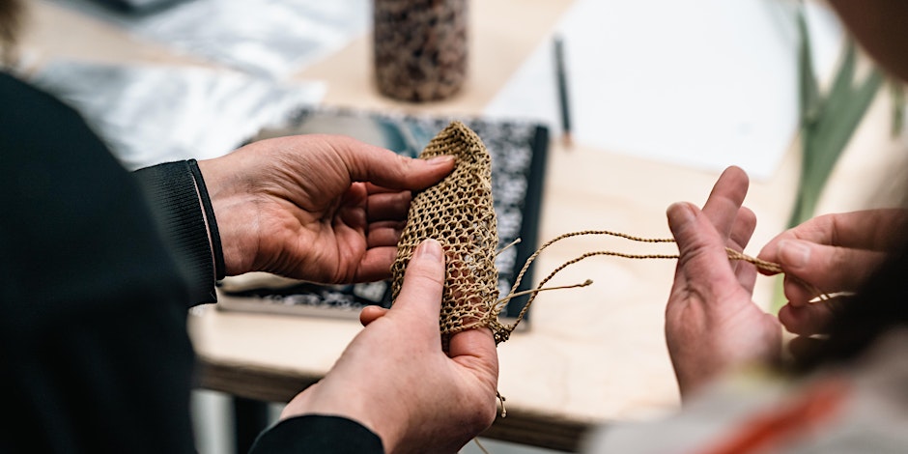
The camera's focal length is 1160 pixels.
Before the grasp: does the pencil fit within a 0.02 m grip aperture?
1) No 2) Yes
2
